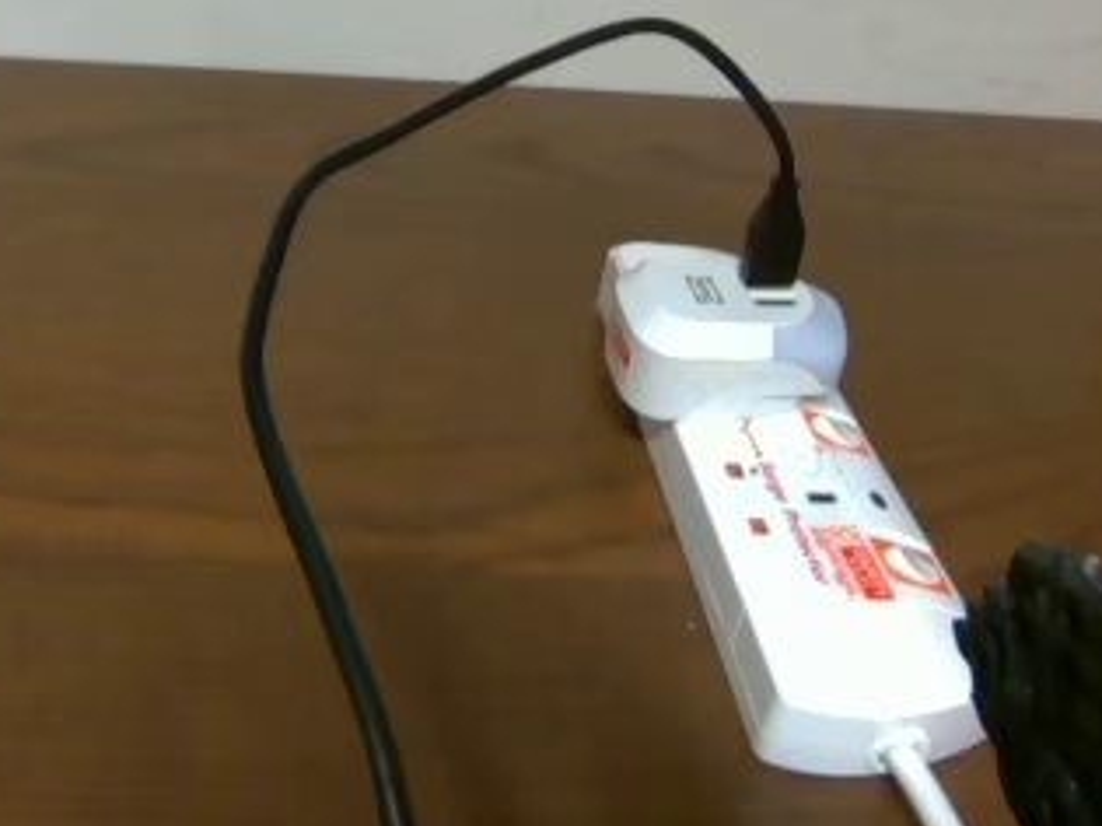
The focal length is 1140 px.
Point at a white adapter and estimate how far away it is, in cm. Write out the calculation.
Position in the image: (823, 579)
Edge pixels: (695, 251), (893, 768)
Span in the image = √((893 - 695)² + (768 - 251)²) = 554 px
Real span ≈ 15.5 cm
Depth = focal length × real span / span in the image = 1140 × 15.5 / 554 = 31.9 cm
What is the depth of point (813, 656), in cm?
27.4
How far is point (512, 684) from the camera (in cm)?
28.8
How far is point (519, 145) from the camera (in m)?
0.553
